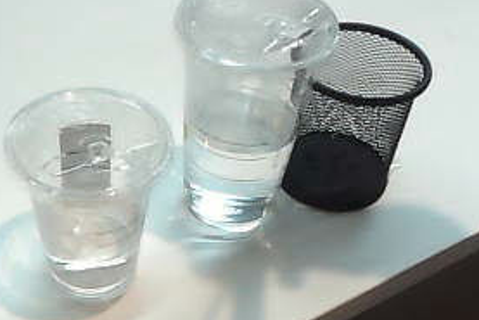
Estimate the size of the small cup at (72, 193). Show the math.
Real span ≈ 11.6 cm
Endpoints: (50, 270), (103, 91)
Span in the image = sqrt((103 - 50)^2 + (270 - 91)^2) = 187 px
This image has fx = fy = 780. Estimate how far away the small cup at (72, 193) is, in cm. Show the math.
Depth = focal length * real span / span in the image = 780 * 11.6 / 187 = 48.4 cm
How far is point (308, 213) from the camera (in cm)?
56.6
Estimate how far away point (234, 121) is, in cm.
47.4
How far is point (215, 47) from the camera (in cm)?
44.9
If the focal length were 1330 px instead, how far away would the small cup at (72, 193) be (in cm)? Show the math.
Depth = focal length * real span / span in the image = 1330 * 11.6 / 187 = 82.5 cm
